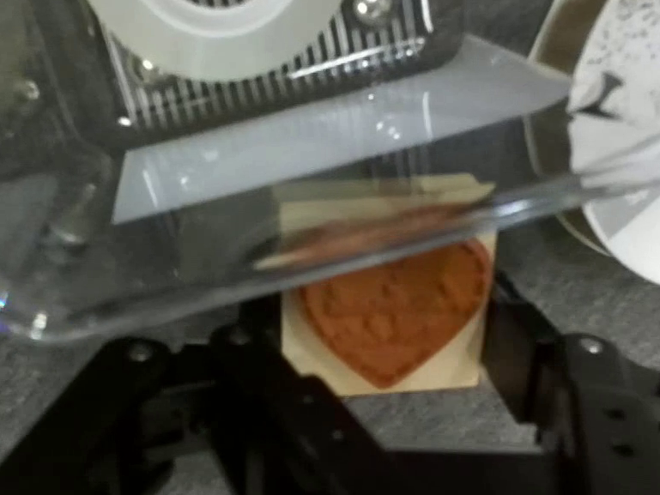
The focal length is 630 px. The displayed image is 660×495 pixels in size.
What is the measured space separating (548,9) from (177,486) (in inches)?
6.39

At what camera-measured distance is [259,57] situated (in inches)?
4.77

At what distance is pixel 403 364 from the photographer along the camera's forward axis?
150mm

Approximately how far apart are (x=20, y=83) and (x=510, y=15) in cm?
11.3

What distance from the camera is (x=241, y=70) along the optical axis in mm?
121

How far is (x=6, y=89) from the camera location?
0.439ft

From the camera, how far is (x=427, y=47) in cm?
14.9

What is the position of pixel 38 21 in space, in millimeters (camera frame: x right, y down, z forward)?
(-62, -48, 128)

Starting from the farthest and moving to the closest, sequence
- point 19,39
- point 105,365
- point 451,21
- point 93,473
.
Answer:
point 451,21, point 19,39, point 105,365, point 93,473

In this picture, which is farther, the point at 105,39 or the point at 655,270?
the point at 655,270

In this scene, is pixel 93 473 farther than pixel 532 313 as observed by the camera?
No

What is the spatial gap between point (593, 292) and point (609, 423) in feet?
0.310

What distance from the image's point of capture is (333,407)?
3.81 inches

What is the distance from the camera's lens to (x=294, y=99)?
0.143 meters

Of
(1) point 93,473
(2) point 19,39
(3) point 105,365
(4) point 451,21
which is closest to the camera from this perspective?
(1) point 93,473

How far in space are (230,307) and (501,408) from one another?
0.089 m

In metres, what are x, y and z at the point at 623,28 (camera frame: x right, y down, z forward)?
(0.061, -0.046, 0.139)

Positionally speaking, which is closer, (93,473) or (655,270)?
(93,473)

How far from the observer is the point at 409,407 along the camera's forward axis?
0.624ft

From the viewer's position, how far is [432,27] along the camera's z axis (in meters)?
0.148

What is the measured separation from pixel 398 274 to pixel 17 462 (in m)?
0.087

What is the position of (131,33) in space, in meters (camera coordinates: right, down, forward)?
(-0.037, -0.040, 0.114)

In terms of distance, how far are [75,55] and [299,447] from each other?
0.096m
